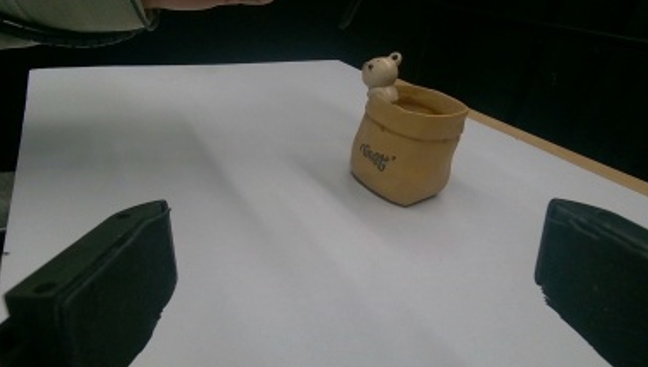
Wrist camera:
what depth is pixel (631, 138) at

125.9cm

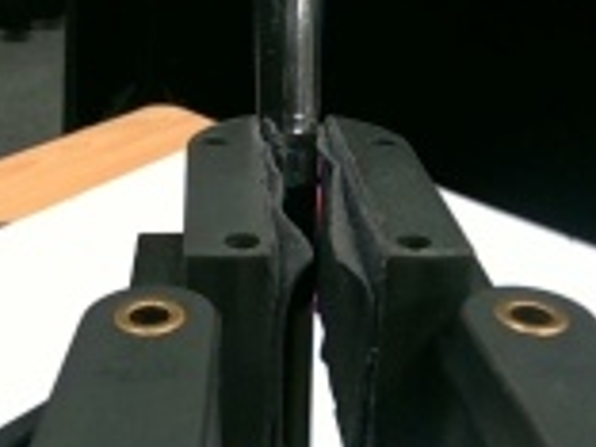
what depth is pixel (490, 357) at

7.2cm

